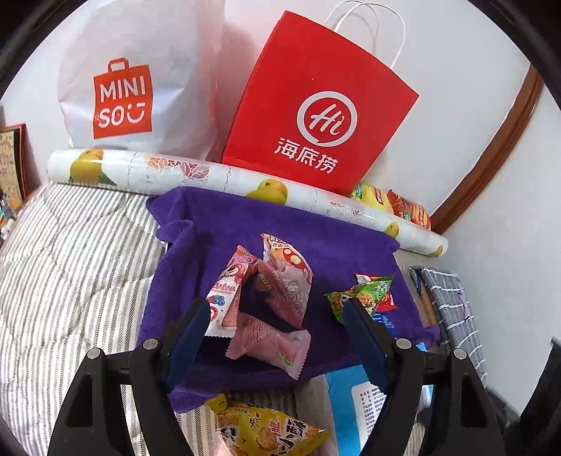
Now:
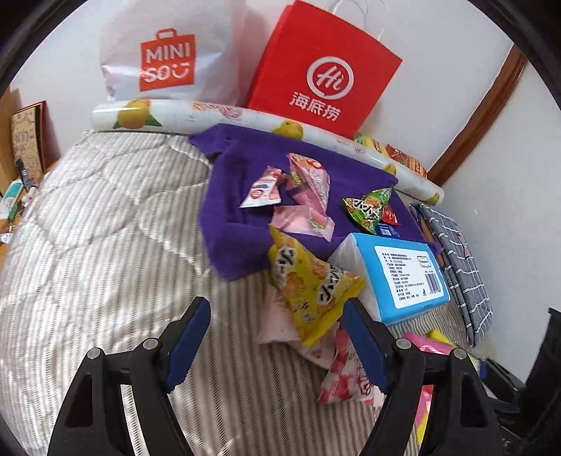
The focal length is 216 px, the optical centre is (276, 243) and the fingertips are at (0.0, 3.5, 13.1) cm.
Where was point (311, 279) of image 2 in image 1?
[257, 453]
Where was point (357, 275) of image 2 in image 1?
[321, 428]
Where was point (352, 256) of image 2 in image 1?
[321, 400]
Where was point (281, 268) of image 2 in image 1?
[224, 436]
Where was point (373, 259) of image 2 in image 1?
[345, 406]
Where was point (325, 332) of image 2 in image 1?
out of view
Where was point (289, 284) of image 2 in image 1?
[233, 451]
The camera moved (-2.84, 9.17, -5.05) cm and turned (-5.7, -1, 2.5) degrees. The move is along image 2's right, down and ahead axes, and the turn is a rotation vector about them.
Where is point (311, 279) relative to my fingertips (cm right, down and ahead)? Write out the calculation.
Match in image 1: (257, 453)
Lens distortion: too large to triangulate
Depth ≈ 14.5 cm
Right of the camera = (x − centre x) × depth / focal length = (311 − 276) × 14.5 / 216 = 2.3 cm
Down from the camera = (y − centre y) × depth / focal length = (279 − 243) × 14.5 / 216 = 2.4 cm
Offset = (right, down, depth) − fingertips = (2.3, 2.4, 14.5) − (0.0, 3.5, 13.1) = (2.3, -1.1, 1.4) cm
Would closing now pinch that exact spot? no
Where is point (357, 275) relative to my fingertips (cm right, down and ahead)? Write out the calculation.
Match in image 1: (321, 428)
Lens distortion: too large to triangulate
Depth ≈ 18.1 cm
Right of the camera ≈ 7.2 cm
Down from the camera ≈ 2.8 cm
Offset = (right, down, depth) − fingertips = (7.2, 2.8, 18.1) − (0.0, 3.5, 13.1) = (7.2, -0.7, 5.0) cm
Would closing now pinch that exact spot? no
